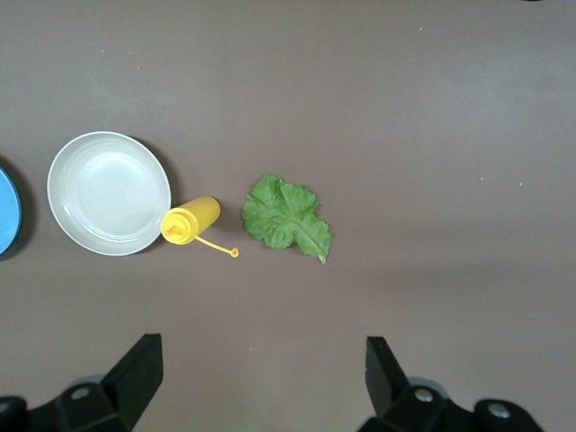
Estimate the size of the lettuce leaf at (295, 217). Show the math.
Real size ≈ 14.2 cm
Endpoints: (245, 203), (329, 227)
Size in the image = √((329 − 245)² + (227 − 203)²) = 87 px
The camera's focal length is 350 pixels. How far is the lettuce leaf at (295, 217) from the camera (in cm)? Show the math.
Depth = focal length × real size / size in the image = 350 × 14.2 / 87 = 57.1 cm
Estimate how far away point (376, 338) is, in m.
0.141
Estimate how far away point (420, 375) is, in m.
0.629
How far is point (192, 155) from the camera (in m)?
0.559
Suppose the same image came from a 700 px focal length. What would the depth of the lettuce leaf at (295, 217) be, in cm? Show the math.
Depth = focal length × real size / size in the image = 700 × 14.2 / 87 = 114.3 cm
